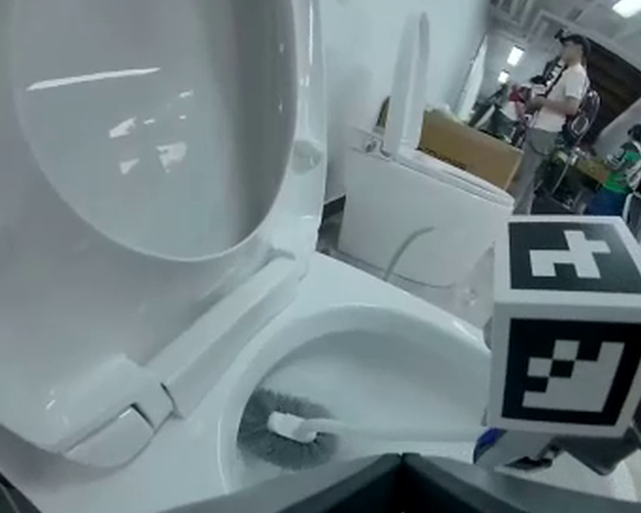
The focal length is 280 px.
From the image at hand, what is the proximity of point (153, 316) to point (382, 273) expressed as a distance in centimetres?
104.7

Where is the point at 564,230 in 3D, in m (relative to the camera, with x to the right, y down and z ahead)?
(0.103, -0.017, 0.096)

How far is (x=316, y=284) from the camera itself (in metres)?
0.341

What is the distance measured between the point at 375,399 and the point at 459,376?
0.126 meters

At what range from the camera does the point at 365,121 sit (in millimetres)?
1390

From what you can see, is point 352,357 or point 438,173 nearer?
point 352,357

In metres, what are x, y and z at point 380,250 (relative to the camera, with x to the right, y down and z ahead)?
(0.241, -0.027, 1.149)

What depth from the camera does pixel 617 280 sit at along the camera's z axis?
0.211ft

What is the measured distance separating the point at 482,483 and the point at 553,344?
0.053 meters

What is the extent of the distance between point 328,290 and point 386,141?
789 mm

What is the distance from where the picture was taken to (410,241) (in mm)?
1072

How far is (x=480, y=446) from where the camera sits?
0.157m

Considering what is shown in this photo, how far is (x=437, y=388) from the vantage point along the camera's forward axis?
1.090 feet

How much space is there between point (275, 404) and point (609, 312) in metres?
0.348

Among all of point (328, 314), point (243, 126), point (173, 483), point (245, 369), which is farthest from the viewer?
point (328, 314)

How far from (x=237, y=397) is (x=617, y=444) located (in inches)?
9.96

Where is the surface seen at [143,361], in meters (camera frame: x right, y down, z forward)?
(-0.118, 0.062, 0.172)

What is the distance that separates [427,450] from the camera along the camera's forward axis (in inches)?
12.08

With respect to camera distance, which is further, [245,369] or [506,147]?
[506,147]

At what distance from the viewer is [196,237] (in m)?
0.233

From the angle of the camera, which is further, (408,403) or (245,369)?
(408,403)

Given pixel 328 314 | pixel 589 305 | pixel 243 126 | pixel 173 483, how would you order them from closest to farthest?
pixel 589 305 → pixel 173 483 → pixel 243 126 → pixel 328 314

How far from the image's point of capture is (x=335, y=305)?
0.315 meters
